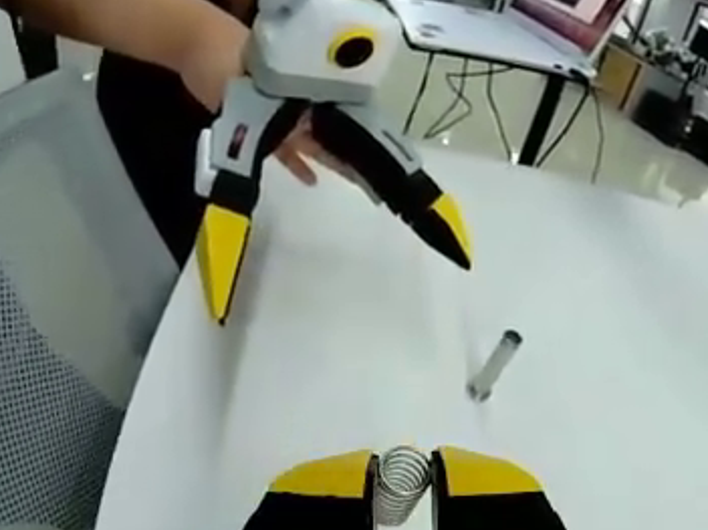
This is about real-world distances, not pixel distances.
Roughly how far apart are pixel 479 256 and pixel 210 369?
0.248 meters

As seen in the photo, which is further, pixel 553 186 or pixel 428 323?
pixel 553 186

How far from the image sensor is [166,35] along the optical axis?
237mm

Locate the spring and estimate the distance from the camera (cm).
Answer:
[406,478], 11.4 cm

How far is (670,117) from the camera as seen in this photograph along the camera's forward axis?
3581mm

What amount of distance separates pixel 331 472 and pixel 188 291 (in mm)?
232

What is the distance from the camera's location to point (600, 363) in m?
0.294

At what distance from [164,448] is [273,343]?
3.93 inches

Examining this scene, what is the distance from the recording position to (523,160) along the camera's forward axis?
799mm

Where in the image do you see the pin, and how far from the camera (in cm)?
(491, 363), 24.1 cm

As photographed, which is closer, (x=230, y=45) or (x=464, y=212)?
(x=230, y=45)

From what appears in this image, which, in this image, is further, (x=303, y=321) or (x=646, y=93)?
(x=646, y=93)

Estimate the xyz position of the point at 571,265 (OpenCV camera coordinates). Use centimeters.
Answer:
(21.8, 0.0, 39.0)

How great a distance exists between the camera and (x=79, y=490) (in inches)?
7.38

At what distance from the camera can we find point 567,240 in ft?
1.384

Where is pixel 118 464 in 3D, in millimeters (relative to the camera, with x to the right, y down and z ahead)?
(-132, 108, 190)

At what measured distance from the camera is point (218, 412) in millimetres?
229

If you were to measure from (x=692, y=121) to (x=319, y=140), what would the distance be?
5.147m

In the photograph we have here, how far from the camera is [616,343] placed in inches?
12.34
